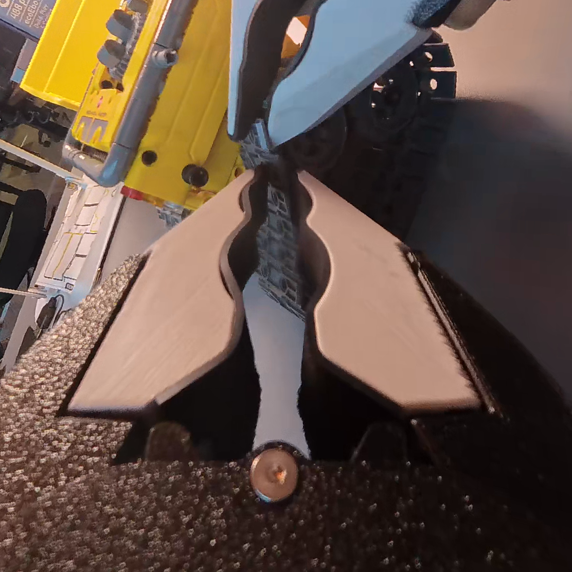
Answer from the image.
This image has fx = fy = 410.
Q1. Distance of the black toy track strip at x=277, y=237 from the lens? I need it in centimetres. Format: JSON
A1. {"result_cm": 16.1}

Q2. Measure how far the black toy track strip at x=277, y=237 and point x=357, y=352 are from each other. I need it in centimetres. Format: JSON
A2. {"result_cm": 9.2}

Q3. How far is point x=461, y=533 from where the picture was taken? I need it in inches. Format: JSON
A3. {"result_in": 2.1}

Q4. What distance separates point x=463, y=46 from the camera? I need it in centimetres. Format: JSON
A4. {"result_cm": 17.6}

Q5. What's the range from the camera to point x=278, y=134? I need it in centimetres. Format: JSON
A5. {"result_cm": 12.4}

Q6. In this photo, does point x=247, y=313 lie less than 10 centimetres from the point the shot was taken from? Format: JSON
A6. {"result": false}

